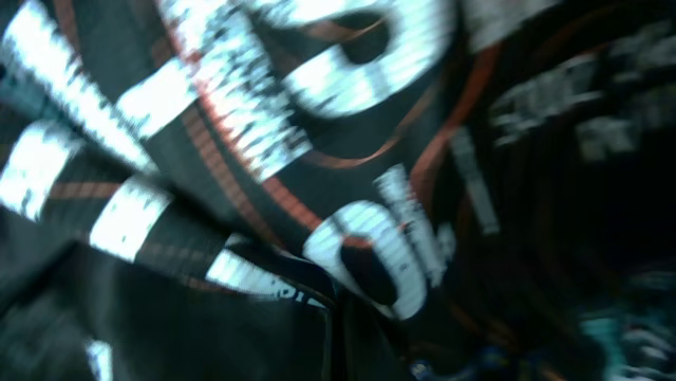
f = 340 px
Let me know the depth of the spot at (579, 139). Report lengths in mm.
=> 101
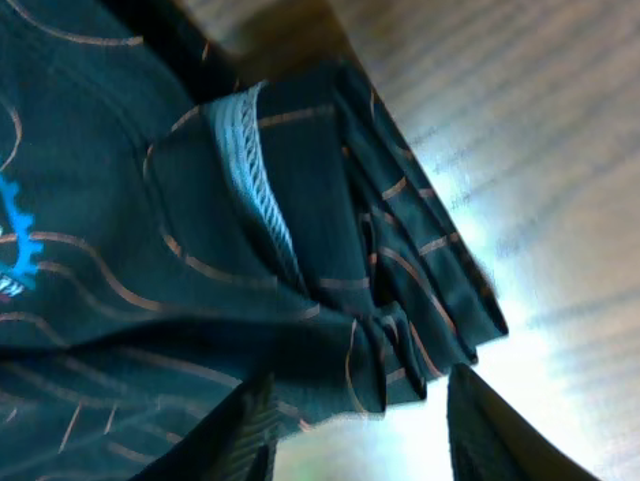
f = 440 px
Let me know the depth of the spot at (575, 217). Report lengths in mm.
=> 123
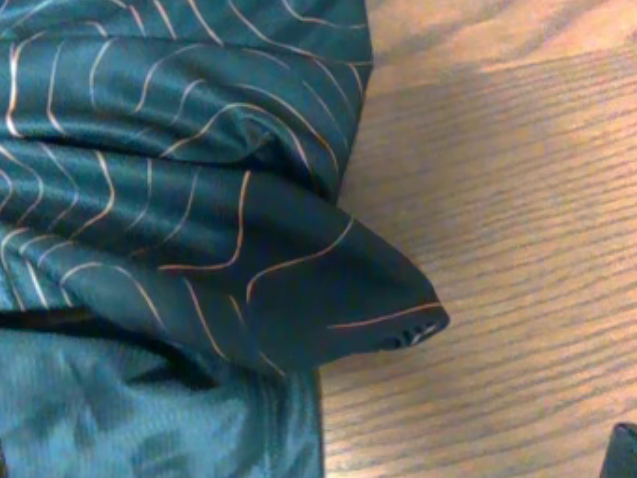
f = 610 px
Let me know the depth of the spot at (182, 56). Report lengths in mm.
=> 228
